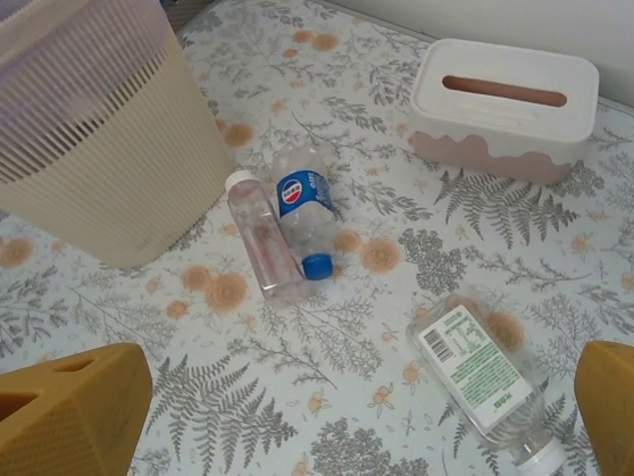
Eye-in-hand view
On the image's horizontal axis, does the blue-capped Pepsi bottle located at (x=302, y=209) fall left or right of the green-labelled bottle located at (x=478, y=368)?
Left.
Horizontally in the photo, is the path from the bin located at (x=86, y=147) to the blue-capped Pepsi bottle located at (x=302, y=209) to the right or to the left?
Right.
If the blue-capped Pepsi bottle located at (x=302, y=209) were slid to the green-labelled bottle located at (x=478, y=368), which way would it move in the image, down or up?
Down.
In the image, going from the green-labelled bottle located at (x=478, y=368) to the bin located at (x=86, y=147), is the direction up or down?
Up.
